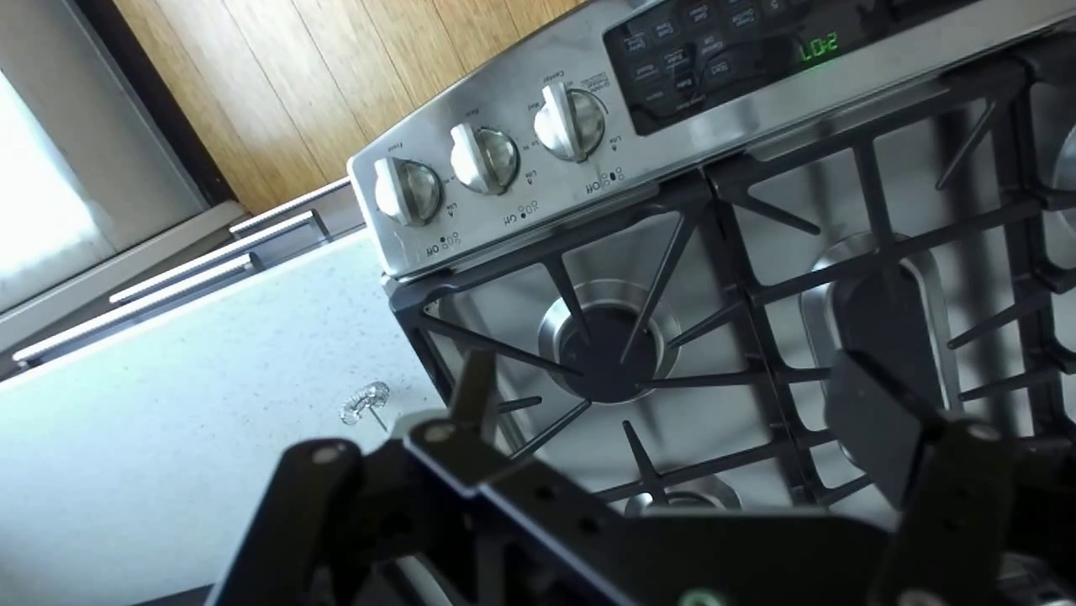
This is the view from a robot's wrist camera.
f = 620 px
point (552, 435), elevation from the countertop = 2 centimeters
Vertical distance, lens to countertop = 49 centimeters
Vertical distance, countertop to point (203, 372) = 0 centimeters
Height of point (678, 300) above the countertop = 0 centimeters
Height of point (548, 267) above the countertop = 3 centimeters
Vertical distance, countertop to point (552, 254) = 3 centimeters
